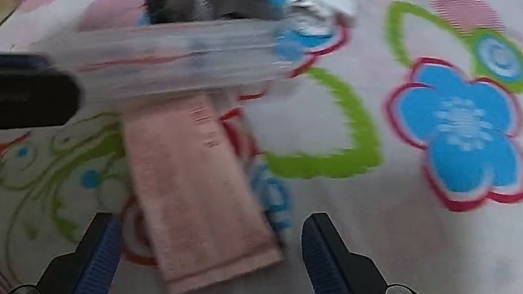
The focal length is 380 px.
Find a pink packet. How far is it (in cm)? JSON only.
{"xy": [211, 235], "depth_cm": 12.3}
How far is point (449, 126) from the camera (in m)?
0.14
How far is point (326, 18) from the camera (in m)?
0.18
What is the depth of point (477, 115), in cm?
14.7
